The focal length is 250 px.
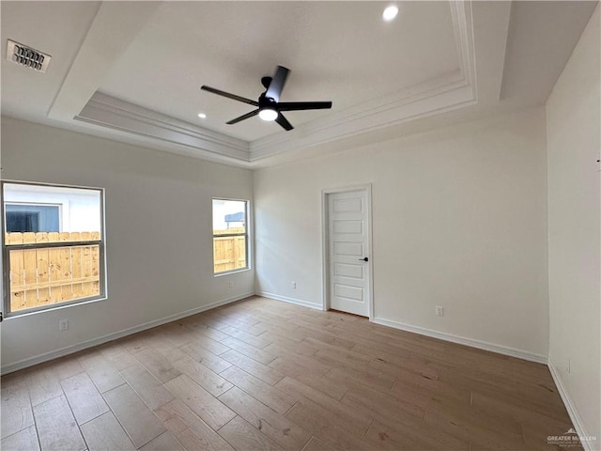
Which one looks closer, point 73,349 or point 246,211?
point 73,349

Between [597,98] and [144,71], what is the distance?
3.52 m

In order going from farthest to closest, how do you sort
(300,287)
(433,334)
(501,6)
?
(300,287) > (433,334) > (501,6)

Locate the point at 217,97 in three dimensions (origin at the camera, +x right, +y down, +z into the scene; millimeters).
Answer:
(-972, -1500, 2898)

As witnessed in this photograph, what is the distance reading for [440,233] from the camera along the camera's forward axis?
3209 mm

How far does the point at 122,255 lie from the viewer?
3465 mm

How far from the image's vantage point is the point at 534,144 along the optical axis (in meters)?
2.62

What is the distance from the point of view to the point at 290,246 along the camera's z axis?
4.79 m

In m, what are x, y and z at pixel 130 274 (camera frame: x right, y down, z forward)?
(-2.44, 0.70, 3.54)

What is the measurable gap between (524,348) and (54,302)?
546 centimetres

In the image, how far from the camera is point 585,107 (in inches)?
65.1

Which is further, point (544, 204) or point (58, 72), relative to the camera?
point (544, 204)

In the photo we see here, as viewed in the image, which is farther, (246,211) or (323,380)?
(246,211)

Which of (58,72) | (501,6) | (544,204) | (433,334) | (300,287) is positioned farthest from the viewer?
(300,287)

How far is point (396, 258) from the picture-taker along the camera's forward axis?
3.57 m

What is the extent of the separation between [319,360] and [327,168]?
2.91 metres

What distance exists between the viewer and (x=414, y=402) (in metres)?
2.10

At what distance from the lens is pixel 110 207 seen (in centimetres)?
337

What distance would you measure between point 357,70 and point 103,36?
2.06 metres

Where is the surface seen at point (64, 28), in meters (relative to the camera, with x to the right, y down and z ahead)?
(-1.51, -1.26, 1.58)

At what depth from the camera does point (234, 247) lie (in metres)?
5.12

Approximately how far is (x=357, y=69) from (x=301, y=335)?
3.23 metres

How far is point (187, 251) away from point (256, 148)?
7.12ft
